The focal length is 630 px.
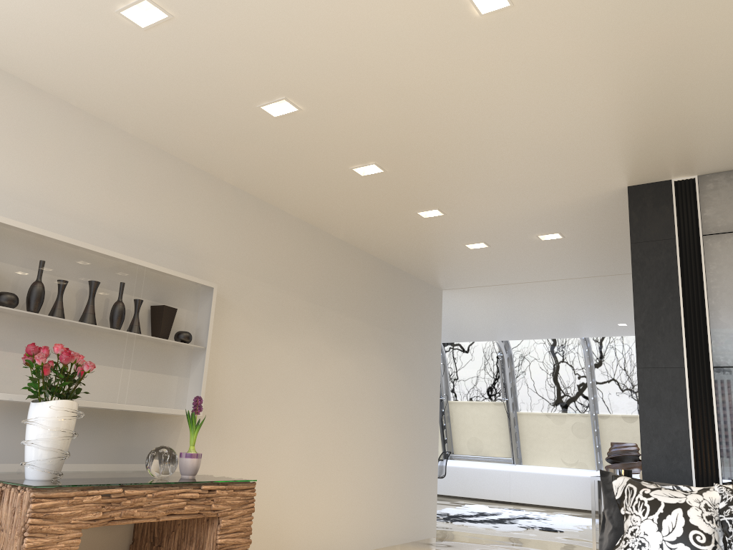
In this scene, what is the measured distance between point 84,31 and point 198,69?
576 millimetres

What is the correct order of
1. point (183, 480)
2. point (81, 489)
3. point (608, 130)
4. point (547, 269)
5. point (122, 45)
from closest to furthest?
point (81, 489)
point (122, 45)
point (183, 480)
point (608, 130)
point (547, 269)

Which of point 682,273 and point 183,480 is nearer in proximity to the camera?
point 183,480

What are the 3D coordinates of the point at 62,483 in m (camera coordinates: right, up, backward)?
(-1.39, -0.95, -2.91)

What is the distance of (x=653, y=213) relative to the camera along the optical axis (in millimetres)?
4442

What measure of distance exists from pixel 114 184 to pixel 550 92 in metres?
2.73

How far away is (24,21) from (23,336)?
158 centimetres

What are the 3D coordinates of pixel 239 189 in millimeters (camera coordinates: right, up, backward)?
(-1011, 681, -5050)

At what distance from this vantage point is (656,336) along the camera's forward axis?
13.9ft

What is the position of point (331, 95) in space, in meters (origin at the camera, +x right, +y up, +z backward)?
(-0.20, 1.02, -3.61)

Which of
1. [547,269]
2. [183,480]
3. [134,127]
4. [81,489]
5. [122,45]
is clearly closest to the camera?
[81,489]

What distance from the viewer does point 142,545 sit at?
3.85m

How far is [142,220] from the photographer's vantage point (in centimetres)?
423

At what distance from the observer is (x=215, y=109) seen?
3842 mm

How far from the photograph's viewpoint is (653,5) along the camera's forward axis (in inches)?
108

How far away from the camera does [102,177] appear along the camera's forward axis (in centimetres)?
401

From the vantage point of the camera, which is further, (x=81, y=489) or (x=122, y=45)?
(x=122, y=45)

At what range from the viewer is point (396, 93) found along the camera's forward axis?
354 cm

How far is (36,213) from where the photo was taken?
363cm

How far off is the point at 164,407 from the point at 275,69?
7.23 ft

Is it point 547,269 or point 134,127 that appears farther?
point 547,269

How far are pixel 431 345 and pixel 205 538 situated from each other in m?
4.39

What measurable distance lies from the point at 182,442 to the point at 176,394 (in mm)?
426
